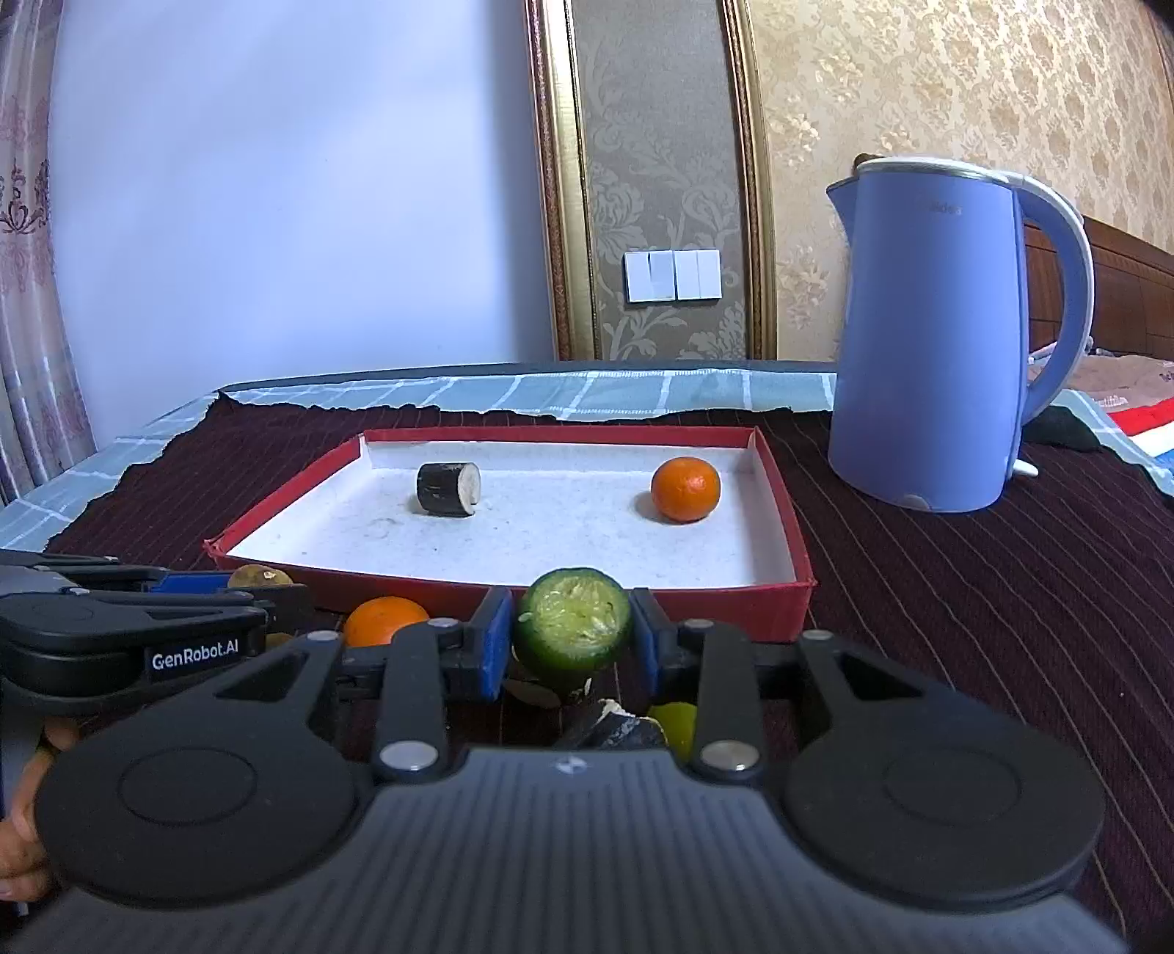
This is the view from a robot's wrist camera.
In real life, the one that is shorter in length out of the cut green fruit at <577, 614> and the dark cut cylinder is the cut green fruit.
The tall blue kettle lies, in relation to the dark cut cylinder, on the right side of it in the image.
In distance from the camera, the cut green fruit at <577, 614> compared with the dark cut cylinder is closer.
